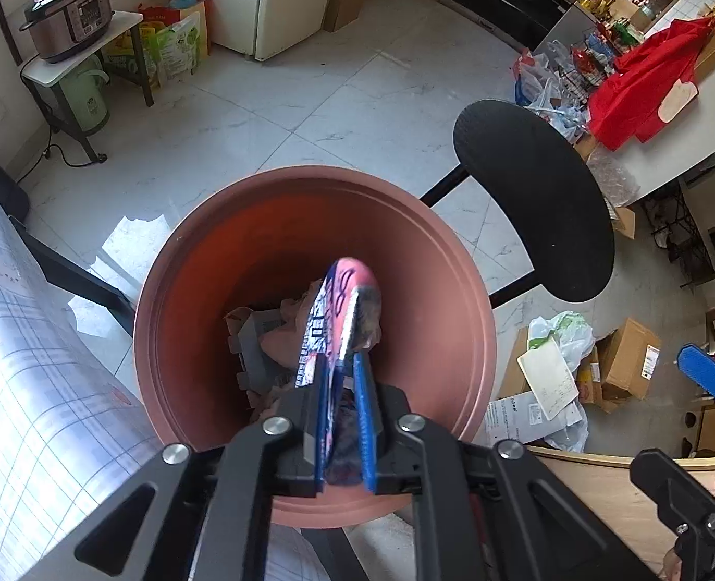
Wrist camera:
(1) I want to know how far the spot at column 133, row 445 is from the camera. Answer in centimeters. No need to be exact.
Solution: 16
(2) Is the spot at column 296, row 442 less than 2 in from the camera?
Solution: no
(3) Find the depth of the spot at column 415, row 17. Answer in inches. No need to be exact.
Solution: 63
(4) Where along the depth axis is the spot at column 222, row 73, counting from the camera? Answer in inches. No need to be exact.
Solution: 41
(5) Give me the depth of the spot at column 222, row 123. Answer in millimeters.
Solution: 989
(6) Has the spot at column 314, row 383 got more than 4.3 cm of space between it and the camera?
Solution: yes
